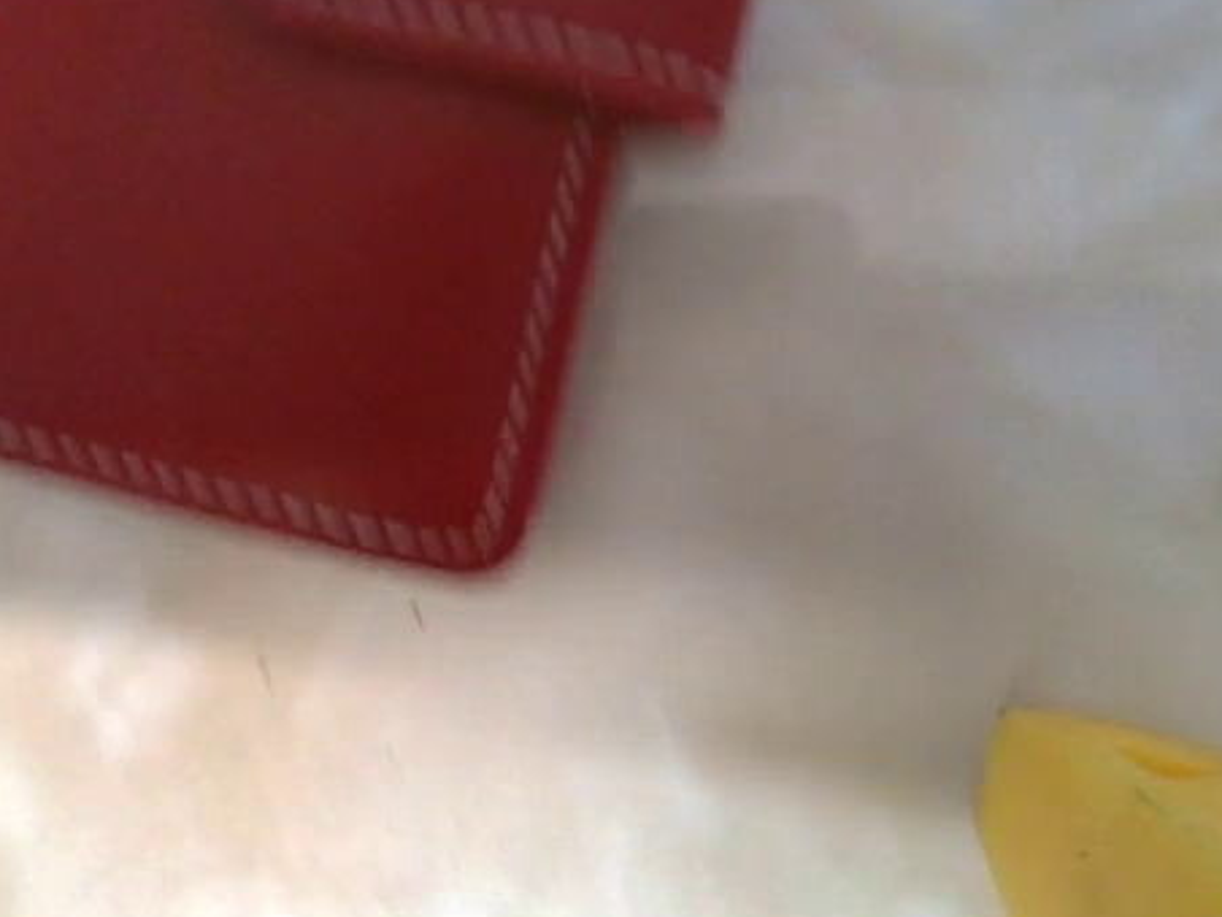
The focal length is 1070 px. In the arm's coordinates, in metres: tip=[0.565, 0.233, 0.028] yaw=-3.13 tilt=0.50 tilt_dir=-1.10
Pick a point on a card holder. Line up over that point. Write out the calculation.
Card holder: pixel (196, 136)
Spot straight below the gripper: (497, 724)
Offset right in the image ≈ -0.022 m
Offset up in the image ≈ 0.054 m
Image right, in the arm's axes = (cos(yaw), sin(yaw)) = (cos(-3.13), sin(-3.13)) = (-1.000, -0.012)
Image up, in the arm's axes = (-sin(yaw), cos(yaw)) = (0.012, -1.000)
Move = offset right × image right + offset up × image up = -0.022 × (-1.000, -0.012) + 0.054 × (0.012, -1.000) = (0.023, -0.054) m
Goal = tip + move = (0.565, 0.233) + (0.023, -0.054) = (0.588, 0.179) m
Distance to move = √(0.023² + (-0.054)²) = 0.059 m
Lined up already (within 0.02 m)? 0.059 ≥ 0.02, so no
